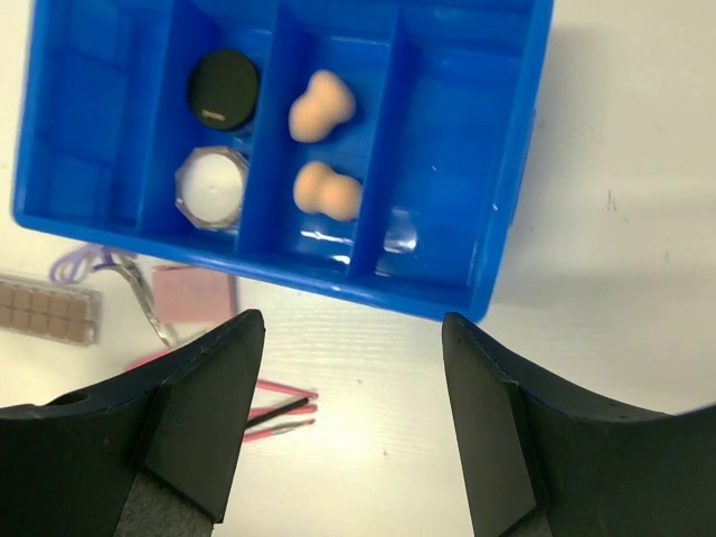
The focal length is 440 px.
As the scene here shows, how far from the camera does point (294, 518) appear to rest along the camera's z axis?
0.375m

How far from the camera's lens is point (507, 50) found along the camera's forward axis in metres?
0.311

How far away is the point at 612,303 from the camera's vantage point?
31.5 centimetres

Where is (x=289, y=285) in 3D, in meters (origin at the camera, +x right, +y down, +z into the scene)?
(-0.050, 0.013, 0.278)

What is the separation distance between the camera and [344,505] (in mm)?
366

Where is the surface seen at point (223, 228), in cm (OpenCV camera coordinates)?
(-11.3, -2.9, 34.4)

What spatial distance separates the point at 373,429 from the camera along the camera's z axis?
357mm

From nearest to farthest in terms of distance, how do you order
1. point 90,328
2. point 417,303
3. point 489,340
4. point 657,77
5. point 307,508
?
point 489,340 < point 417,303 < point 657,77 < point 307,508 < point 90,328

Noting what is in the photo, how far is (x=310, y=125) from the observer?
12.70 inches

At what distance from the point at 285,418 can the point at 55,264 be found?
26.5cm

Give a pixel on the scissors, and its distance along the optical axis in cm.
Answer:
(145,302), 39.4 cm

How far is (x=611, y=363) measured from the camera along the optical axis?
318 millimetres

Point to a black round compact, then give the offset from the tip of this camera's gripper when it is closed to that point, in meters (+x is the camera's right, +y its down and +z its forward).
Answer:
[223,91], offset (-0.105, -0.153, 0.186)

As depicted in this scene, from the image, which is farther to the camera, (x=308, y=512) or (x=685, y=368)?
(x=308, y=512)

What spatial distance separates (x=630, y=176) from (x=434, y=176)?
0.138m

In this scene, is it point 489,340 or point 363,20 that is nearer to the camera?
point 489,340

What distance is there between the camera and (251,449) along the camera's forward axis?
0.381 metres

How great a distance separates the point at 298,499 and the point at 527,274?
0.268m

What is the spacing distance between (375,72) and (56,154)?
255mm

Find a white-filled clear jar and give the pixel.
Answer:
(210, 189)
